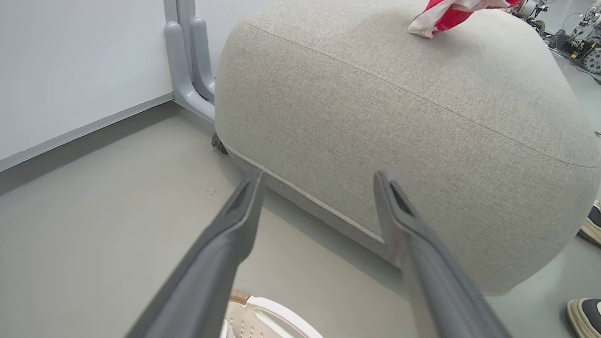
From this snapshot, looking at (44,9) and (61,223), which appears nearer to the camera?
(44,9)

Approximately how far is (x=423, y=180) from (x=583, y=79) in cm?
290.6

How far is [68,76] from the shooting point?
0.465 m

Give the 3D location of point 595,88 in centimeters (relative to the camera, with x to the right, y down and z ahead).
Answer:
(229.0, -62.3, 191.4)

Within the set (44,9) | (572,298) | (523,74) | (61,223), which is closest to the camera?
(523,74)

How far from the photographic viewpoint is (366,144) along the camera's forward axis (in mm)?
339

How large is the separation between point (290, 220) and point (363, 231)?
0.175 metres

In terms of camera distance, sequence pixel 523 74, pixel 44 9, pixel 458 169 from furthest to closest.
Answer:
pixel 44 9
pixel 523 74
pixel 458 169

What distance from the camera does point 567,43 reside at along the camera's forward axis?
2530mm

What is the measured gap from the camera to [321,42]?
0.356 m

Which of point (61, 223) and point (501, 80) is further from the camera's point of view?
point (61, 223)

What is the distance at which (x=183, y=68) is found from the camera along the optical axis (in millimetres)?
635

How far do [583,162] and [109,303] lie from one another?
2.037 feet

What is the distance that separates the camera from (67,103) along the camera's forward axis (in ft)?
1.582

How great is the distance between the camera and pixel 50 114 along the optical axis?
470 millimetres

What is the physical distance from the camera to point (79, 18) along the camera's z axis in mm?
434

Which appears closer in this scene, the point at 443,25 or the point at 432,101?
the point at 432,101

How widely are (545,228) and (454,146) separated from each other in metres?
0.138

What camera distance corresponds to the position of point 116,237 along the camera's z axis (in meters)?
0.463

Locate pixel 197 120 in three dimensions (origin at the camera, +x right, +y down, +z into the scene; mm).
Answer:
(-268, -128, 725)

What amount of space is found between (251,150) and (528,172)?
1.242 feet

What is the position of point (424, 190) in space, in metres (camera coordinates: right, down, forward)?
(0.151, 0.025, 0.325)

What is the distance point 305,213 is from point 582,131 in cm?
43.8
